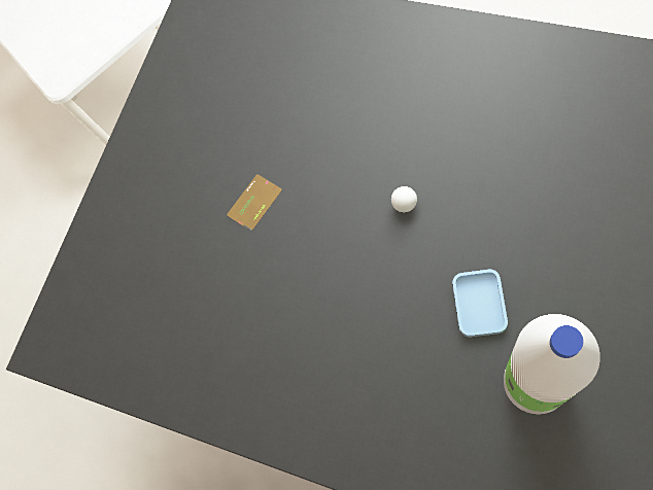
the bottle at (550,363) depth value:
708 mm
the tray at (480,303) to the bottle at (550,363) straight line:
307 mm
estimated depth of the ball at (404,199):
1048 mm
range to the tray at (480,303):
1012 mm
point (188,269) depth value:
1119 mm
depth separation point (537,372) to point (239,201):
412 mm
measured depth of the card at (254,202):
1135 mm
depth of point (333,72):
1187 mm
